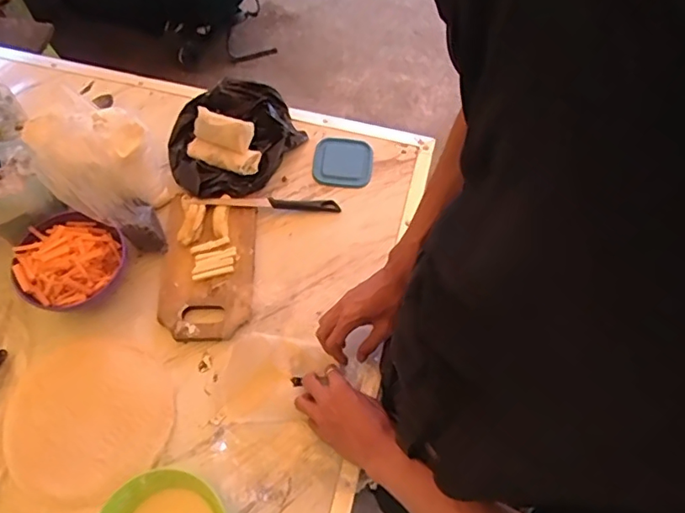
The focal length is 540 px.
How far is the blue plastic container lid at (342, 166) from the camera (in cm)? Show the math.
Edges: (312, 163), (373, 163)
Actual size ≈ 10.3 cm
Size in pixels = 373 − 312 = 61 px
Depth = focal length × actual size / size in pixels = 540 × 10.3 / 61 = 91.2 cm
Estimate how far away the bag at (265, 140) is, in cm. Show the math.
Edges: (168, 139), (307, 139)
Actual size ≈ 22.9 cm
Size in pixels = 307 − 168 = 139 px
Depth = focal length × actual size / size in pixels = 540 × 22.9 / 139 = 89.0 cm
